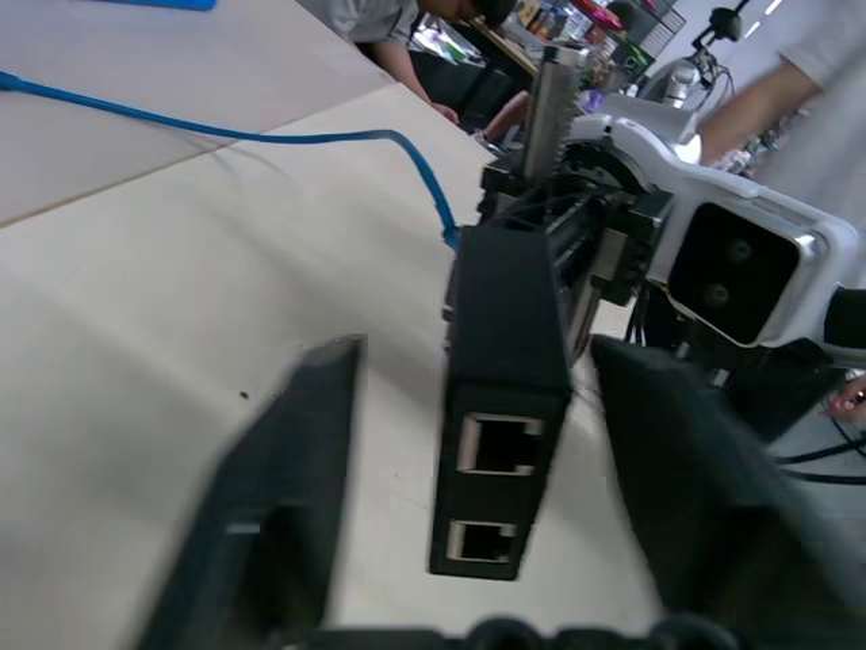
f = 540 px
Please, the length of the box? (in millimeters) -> 69 millimetres.
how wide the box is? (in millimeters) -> 18 millimetres.
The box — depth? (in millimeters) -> 79 millimetres.
